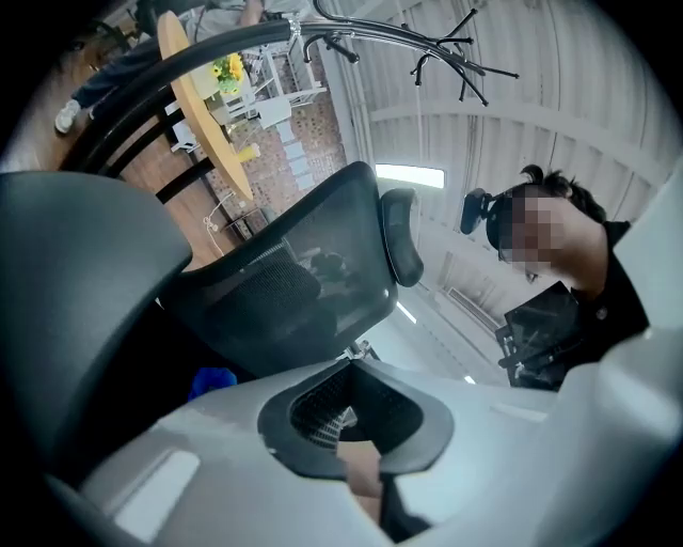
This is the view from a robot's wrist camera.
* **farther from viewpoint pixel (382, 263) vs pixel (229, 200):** Pixel (229, 200).
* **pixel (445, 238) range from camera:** 2.01 meters.
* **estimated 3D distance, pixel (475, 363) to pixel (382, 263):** 3.40 meters.
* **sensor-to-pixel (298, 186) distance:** 2.28 meters.
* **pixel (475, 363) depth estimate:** 2.30 meters.
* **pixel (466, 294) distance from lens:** 2.25 meters.
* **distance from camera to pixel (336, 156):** 2.29 meters.
